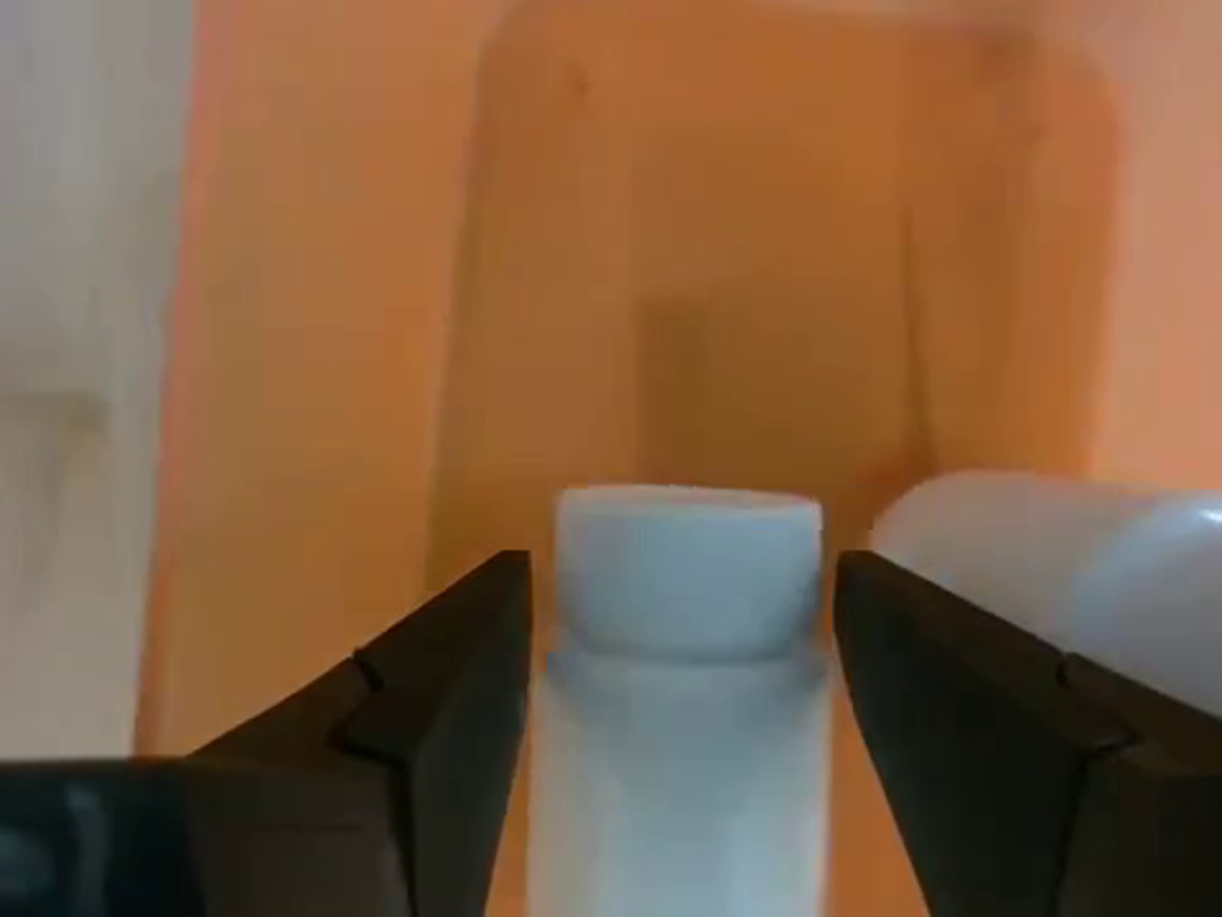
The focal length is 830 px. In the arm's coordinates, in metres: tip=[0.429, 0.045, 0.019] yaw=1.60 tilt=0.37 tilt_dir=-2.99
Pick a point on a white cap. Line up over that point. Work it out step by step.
White cap: at (688, 561)
Spot straight below the gripper: (699, 599)
Offset right in the image ≈ -0.002 m
Offset up in the image ≈ 0.006 m
Image right, in the arm's axes = (cos(yaw), sin(yaw)) = (cos(1.60), sin(1.60)) = (-0.029, 1.000)
Image up, in the arm's axes = (-sin(yaw), cos(yaw)) = (-1.000, -0.029)
Move = offset right × image right + offset up × image up = -0.002 × (-0.029, 1.000) + 0.006 × (-1.000, -0.029) = (-0.006, -0.002) m
New position = tip + move = (0.429, 0.045) + (-0.006, -0.002) = (0.423, 0.043) m
Length of the move = √((-0.006)² + (-0.002)²) = 0.006 m
Lined up before the move (within 0.02 m)? 0.006 < 0.02, so yes
